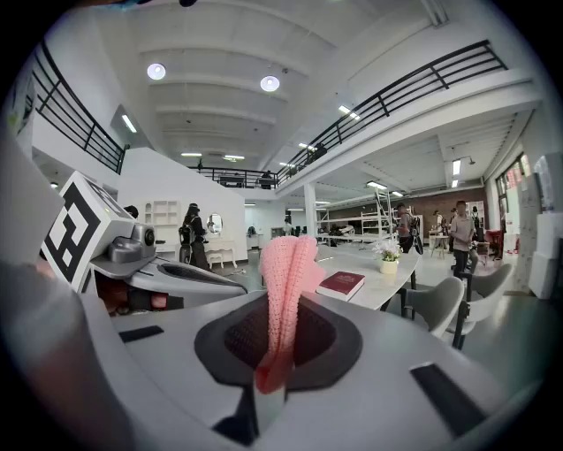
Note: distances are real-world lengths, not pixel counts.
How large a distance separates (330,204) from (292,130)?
122.87 inches

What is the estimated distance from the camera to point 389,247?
2.105 ft

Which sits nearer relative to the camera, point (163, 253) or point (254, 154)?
point (163, 253)

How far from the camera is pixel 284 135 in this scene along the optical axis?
4.61 meters

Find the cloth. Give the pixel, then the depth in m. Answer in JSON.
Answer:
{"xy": [283, 295], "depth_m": 0.082}

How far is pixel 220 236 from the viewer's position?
3.67m

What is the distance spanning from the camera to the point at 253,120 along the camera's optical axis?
4.42 m

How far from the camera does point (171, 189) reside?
3074 mm

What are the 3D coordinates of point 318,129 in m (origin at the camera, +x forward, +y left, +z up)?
(4.138, -1.345, 3.502)

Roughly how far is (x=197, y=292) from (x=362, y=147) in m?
3.15

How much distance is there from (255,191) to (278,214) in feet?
5.39

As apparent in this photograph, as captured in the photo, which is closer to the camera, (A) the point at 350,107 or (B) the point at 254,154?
(A) the point at 350,107

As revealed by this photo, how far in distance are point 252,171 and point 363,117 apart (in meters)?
4.58

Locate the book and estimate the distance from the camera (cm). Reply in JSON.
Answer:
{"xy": [342, 285], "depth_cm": 54.2}

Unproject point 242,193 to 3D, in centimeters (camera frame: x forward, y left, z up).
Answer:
(521.6, 158.0, 130.8)

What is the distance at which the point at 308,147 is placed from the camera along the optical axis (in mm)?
3927

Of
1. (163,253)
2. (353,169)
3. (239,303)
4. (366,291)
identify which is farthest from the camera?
(353,169)

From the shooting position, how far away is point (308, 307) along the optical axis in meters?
0.08

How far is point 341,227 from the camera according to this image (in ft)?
10.36
